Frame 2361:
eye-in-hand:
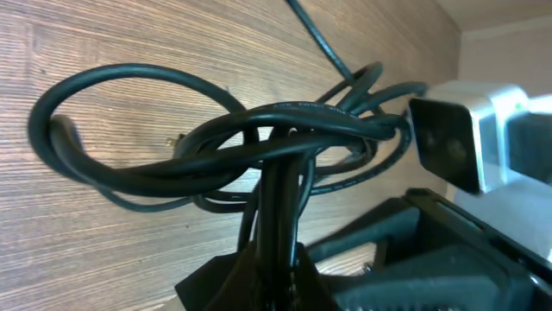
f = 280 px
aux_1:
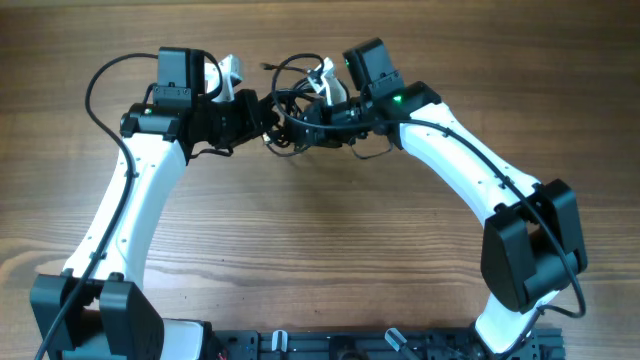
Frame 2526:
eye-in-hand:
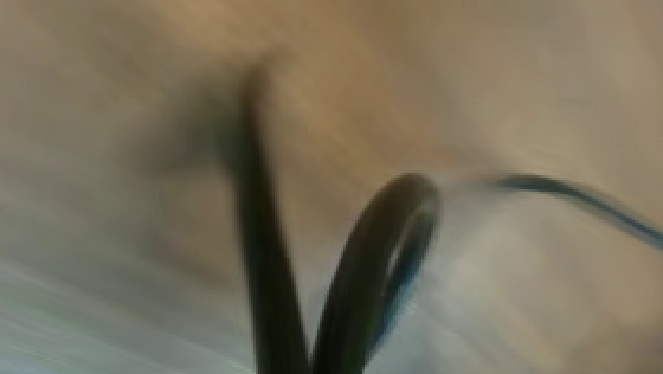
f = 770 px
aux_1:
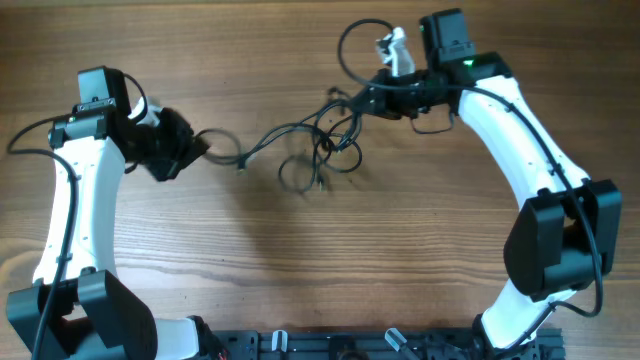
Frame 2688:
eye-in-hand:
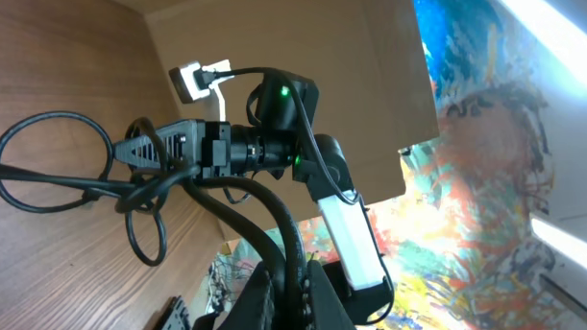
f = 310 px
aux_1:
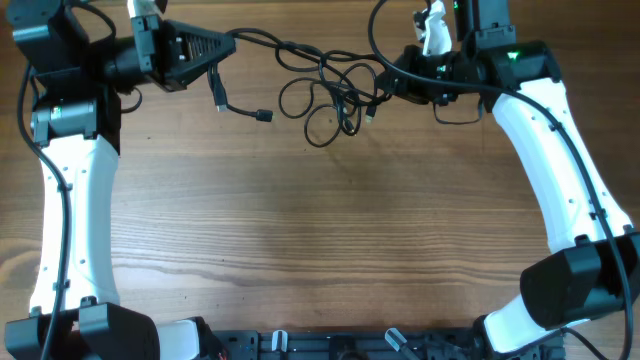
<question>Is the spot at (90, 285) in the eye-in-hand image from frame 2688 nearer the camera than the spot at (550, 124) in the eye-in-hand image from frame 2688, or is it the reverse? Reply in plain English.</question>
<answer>Of the spot at (90, 285) in the eye-in-hand image from frame 2688 and the spot at (550, 124) in the eye-in-hand image from frame 2688, the shallower in depth is the spot at (90, 285) in the eye-in-hand image from frame 2688.</answer>
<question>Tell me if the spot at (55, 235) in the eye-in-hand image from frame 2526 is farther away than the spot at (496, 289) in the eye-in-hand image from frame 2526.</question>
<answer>no</answer>
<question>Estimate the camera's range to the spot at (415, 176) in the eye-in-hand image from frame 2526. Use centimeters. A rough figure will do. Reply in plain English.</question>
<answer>Relative to the camera, the spot at (415, 176) in the eye-in-hand image from frame 2526 sits at a depth of 31 cm.</answer>
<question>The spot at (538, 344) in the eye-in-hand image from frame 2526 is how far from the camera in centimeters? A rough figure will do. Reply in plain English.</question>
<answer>Looking through the camera, the spot at (538, 344) in the eye-in-hand image from frame 2526 is about 42 cm away.</answer>
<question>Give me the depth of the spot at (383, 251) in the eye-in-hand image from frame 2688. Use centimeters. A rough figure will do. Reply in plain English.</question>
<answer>The spot at (383, 251) in the eye-in-hand image from frame 2688 appears at a camera distance of 265 cm.</answer>
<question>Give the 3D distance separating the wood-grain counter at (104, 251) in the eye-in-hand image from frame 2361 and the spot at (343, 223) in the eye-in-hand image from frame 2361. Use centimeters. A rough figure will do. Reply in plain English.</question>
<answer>Straight-line distance, the wood-grain counter at (104, 251) in the eye-in-hand image from frame 2361 to the spot at (343, 223) in the eye-in-hand image from frame 2361: 35 cm.</answer>
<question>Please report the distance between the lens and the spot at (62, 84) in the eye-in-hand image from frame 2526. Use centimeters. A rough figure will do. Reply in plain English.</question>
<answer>The camera is separated from the spot at (62, 84) in the eye-in-hand image from frame 2526 by 21 cm.</answer>
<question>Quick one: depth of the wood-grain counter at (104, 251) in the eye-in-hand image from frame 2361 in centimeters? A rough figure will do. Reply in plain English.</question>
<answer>Relative to the camera, the wood-grain counter at (104, 251) in the eye-in-hand image from frame 2361 sits at a depth of 23 cm.</answer>
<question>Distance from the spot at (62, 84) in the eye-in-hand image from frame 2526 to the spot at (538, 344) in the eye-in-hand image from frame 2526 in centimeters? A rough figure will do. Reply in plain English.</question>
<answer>Taking depth into account, the spot at (538, 344) in the eye-in-hand image from frame 2526 and the spot at (62, 84) in the eye-in-hand image from frame 2526 are 30 cm apart.</answer>
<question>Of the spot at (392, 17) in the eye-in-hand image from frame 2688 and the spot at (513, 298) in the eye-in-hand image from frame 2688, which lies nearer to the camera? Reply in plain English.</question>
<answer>Out of the spot at (392, 17) in the eye-in-hand image from frame 2688 and the spot at (513, 298) in the eye-in-hand image from frame 2688, closest to the camera is the spot at (392, 17) in the eye-in-hand image from frame 2688.</answer>
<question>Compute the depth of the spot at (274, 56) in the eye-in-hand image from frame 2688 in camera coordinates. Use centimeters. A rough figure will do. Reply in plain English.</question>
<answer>From where the picture was taken, the spot at (274, 56) in the eye-in-hand image from frame 2688 is about 95 cm away.</answer>
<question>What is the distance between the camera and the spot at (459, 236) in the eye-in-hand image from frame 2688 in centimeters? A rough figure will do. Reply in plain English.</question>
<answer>From where the picture was taken, the spot at (459, 236) in the eye-in-hand image from frame 2688 is about 259 cm away.</answer>
